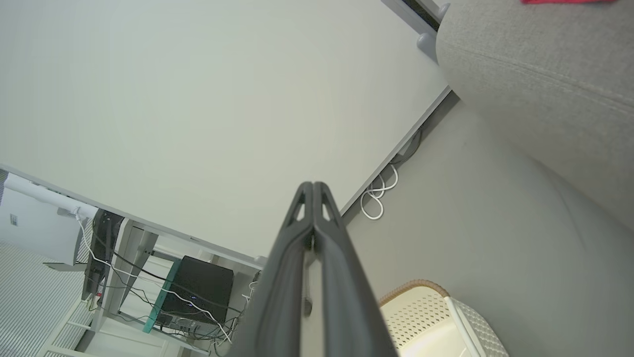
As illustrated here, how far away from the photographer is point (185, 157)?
2.428ft

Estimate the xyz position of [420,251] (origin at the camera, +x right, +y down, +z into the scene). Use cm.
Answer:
(27.7, 19.4, 62.9)

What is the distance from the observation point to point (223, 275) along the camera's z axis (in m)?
2.245

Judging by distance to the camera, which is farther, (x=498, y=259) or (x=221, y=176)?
(x=221, y=176)

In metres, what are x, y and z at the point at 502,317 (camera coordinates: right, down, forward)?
(0.338, 0.251, 0.419)

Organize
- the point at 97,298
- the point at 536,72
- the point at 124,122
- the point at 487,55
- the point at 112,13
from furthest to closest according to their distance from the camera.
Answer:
the point at 97,298 > the point at 124,122 > the point at 112,13 > the point at 487,55 > the point at 536,72

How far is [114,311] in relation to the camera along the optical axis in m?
1.337

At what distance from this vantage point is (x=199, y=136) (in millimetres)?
707

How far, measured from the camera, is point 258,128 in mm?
710

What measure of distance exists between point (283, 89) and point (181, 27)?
0.901ft

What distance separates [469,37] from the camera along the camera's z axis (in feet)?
0.961

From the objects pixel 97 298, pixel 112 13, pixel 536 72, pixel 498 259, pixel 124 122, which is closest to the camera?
pixel 536 72

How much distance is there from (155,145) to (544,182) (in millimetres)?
954

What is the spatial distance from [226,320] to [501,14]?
2.164 m

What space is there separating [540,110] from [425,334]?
0.489m

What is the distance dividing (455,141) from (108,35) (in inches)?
36.64

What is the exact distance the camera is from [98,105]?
632 mm

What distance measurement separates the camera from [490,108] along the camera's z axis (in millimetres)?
310

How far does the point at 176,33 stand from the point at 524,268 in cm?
88.2

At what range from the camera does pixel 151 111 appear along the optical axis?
0.656 m

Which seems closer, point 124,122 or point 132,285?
point 124,122

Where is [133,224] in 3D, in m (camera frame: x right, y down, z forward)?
(-0.825, 0.217, 1.090)

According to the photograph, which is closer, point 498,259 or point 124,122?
point 498,259
